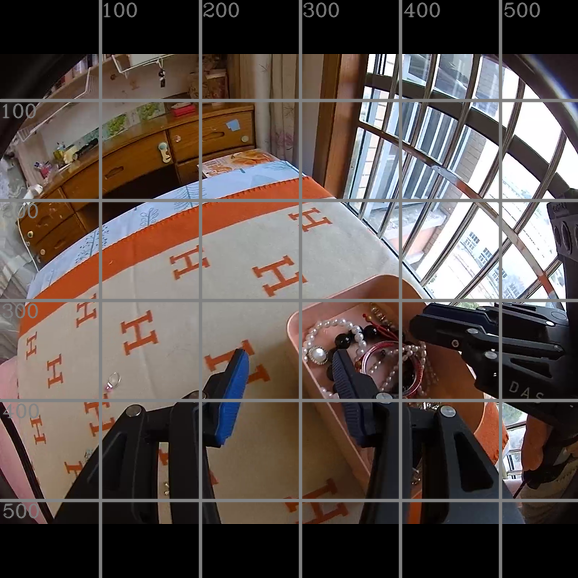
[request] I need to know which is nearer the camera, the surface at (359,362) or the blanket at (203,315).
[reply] surface at (359,362)
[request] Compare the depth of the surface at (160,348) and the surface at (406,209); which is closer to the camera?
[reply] surface at (160,348)
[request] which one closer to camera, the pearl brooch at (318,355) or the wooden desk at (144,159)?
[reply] pearl brooch
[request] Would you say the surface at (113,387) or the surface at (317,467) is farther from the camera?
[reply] surface at (113,387)
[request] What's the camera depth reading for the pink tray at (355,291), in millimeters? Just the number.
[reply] 194
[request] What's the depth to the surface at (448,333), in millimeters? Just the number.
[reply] 109
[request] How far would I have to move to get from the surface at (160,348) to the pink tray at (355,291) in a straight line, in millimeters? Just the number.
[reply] 200
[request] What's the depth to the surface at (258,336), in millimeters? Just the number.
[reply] 209
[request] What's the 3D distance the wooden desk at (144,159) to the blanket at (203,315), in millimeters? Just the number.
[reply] 802
